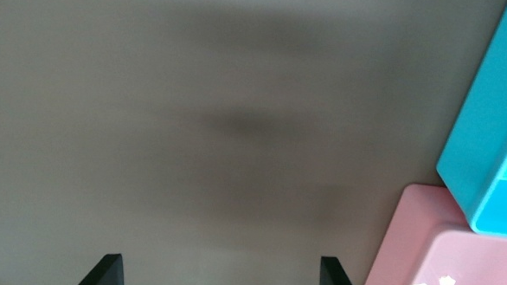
How should the jaws travel relative to themselves to get to the blue bin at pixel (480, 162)? Roughly is fine. -> right 24cm; up 2cm; forward 16cm
